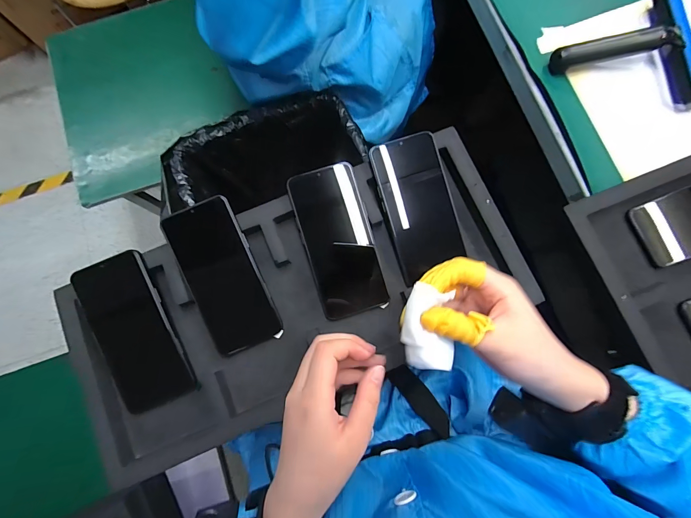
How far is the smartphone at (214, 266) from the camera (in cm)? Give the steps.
Opposite edges: (192, 206), (254, 346)
Actual size across the view ≈ 17.0 cm
Size in pixels = √((254 − 192)² + (346 − 206)²) = 153 px
Focal length ≈ 340 px
Distance = focal length × actual size / size in pixels = 340 × 17.0 / 153 = 37.8 cm
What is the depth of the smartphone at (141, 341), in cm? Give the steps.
Opposite edges: (102, 260), (165, 403)
Actual size across the view ≈ 17.0 cm
Size in pixels = √((165 − 102)² + (403 − 260)²) = 156 px
Distance = focal length × actual size / size in pixels = 340 × 17.0 / 156 = 37.1 cm
